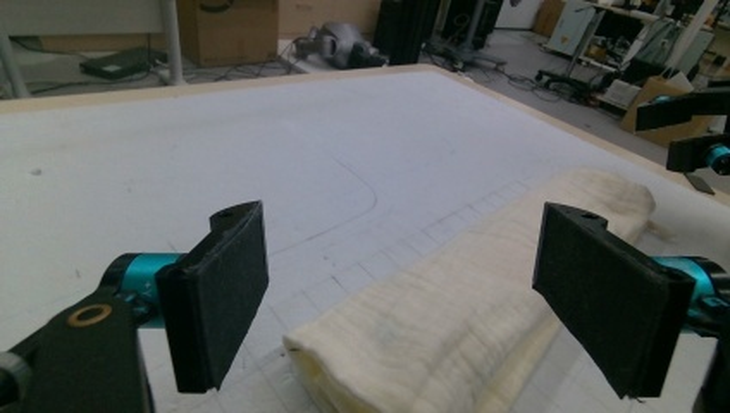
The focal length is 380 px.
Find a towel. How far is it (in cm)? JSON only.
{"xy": [429, 345], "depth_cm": 14.3}
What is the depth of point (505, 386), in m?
0.17
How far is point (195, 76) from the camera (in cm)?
203.5
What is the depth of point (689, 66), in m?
2.87
